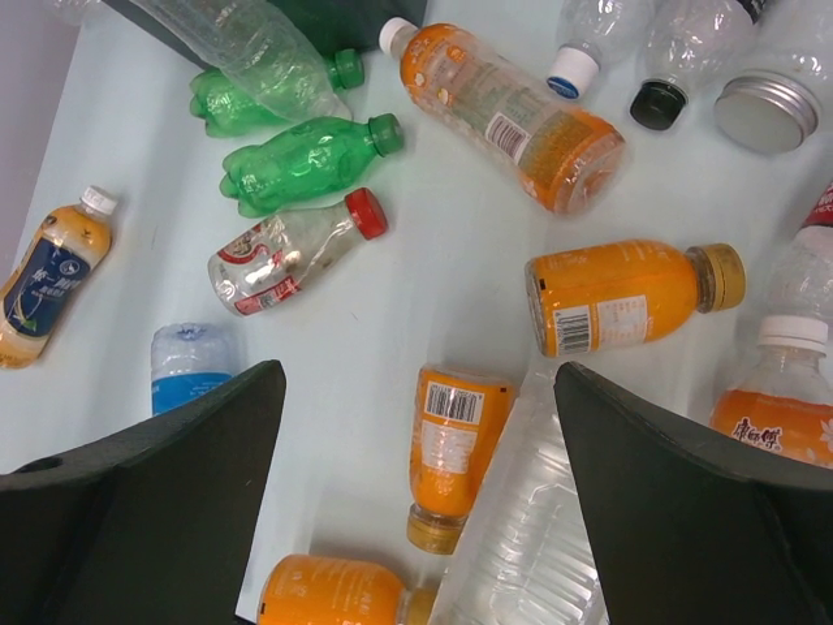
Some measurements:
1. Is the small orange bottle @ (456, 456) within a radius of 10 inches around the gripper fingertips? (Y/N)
Y
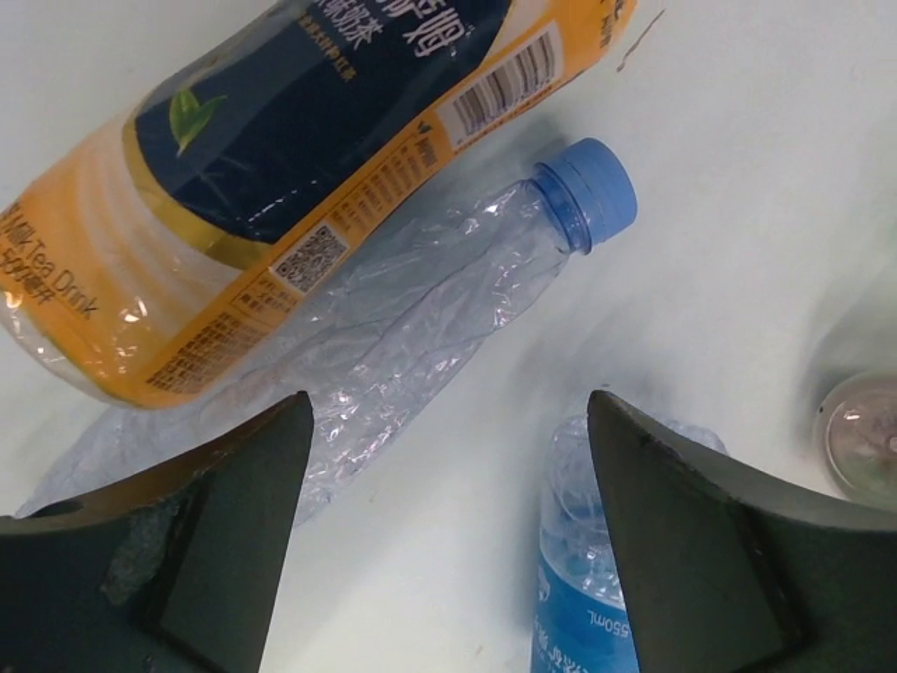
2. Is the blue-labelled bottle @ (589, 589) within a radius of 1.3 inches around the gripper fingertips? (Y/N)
N
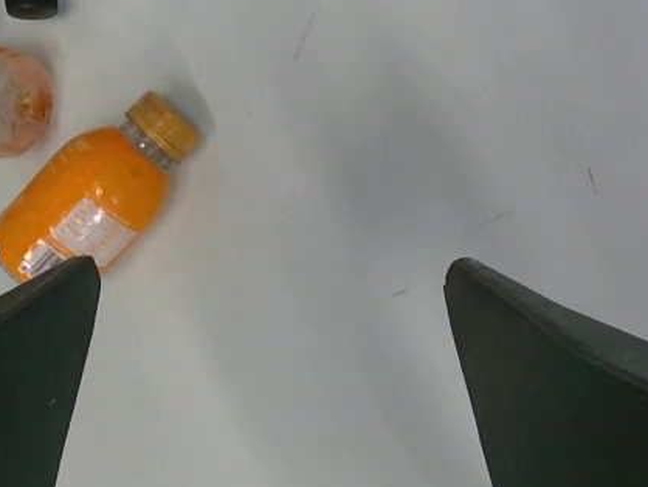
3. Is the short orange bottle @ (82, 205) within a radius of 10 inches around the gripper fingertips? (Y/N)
Y
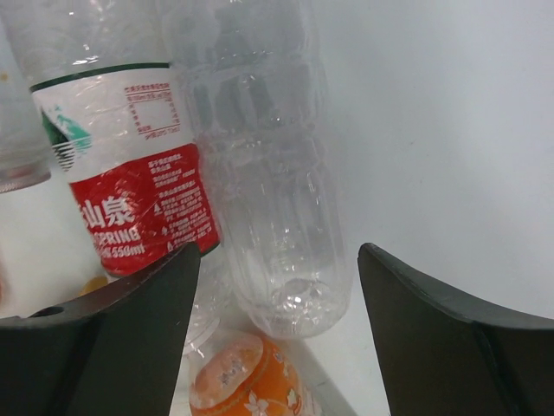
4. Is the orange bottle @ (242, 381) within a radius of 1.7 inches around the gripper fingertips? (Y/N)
N
